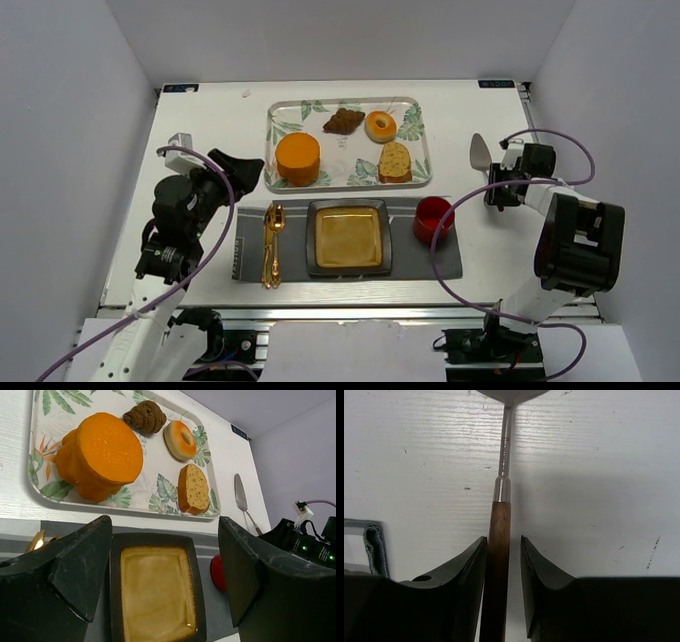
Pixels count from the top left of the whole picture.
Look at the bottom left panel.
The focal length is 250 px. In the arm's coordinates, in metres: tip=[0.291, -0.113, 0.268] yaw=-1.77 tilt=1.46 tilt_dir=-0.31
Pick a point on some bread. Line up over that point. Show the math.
Bread: pixel (101, 460)
Going straight down, the gripper lands at: (31, 578)
Offset right in the image ≈ 0.021 m
Offset up in the image ≈ 0.147 m
Image right, in the arm's axes = (cos(yaw), sin(yaw)) = (cos(-1.77), sin(-1.77)) = (-0.198, -0.980)
Image up, in the arm's axes = (-sin(yaw), cos(yaw)) = (0.980, -0.198)
Move = offset right · image right + offset up · image up = 0.021 · (-0.198, -0.980) + 0.147 · (0.980, -0.198) = (0.140, -0.050) m
New position = tip + move = (0.291, -0.113) + (0.140, -0.050) = (0.431, -0.163) m
Length of the move = √(0.140² + (-0.050)²) = 0.149 m
Lined up before moving (within 0.02 m)? 0.149 ≥ 0.02, so no
